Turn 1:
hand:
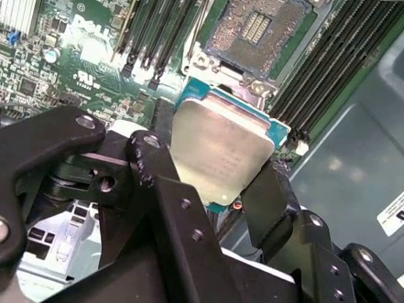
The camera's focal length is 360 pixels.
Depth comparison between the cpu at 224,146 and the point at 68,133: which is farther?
The cpu at 224,146 lies farther out.
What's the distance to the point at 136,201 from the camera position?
Approximately 94 millimeters.
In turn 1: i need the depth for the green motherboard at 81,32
Its depth is about 251 millimeters.
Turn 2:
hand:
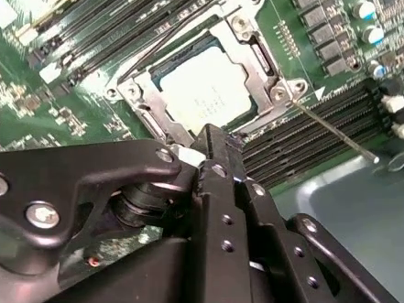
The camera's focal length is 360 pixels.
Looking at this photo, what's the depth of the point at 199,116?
It's about 213 millimeters away.
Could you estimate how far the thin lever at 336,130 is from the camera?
Close to 233 millimeters.
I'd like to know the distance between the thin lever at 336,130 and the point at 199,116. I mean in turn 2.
About 89 millimeters.
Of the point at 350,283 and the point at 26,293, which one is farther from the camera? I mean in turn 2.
My answer is the point at 350,283.
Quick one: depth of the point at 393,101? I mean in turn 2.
200 millimeters.
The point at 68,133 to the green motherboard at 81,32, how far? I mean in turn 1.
About 183 millimeters apart.
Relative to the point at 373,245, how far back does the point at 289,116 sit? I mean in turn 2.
36 millimeters.
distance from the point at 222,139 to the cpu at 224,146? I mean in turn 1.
Somewhere around 3 millimeters.
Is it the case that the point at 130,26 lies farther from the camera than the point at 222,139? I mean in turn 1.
yes
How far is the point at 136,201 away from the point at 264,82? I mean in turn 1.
Roughly 196 millimeters.
